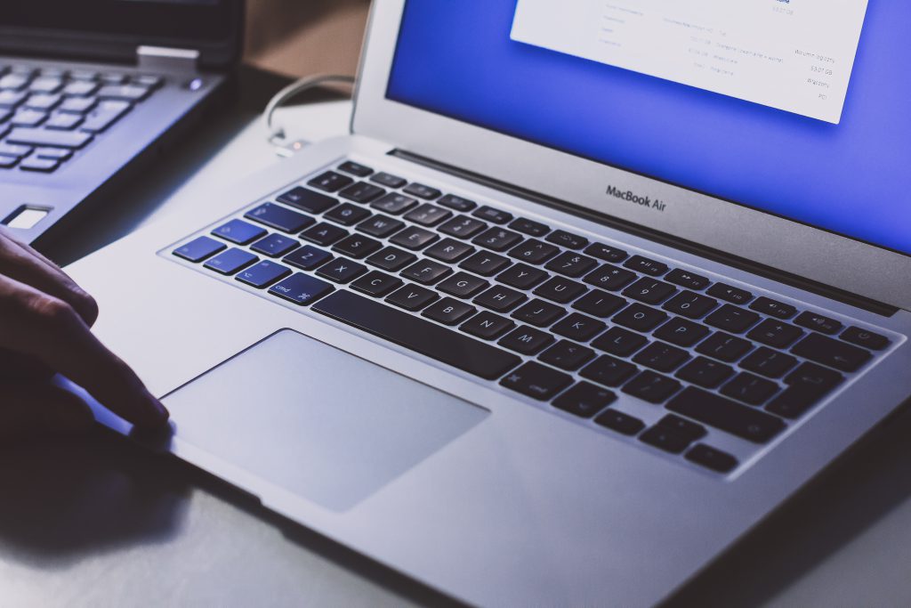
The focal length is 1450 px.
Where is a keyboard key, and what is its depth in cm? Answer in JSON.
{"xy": [419, 336], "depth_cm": 59.8}
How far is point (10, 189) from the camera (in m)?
0.690
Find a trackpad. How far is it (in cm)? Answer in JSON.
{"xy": [317, 419], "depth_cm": 55.7}
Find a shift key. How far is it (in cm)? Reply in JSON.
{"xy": [48, 138], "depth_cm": 73.1}
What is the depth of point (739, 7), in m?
0.625
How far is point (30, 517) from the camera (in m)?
0.530
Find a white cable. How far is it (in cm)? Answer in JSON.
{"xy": [294, 92], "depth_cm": 83.5}
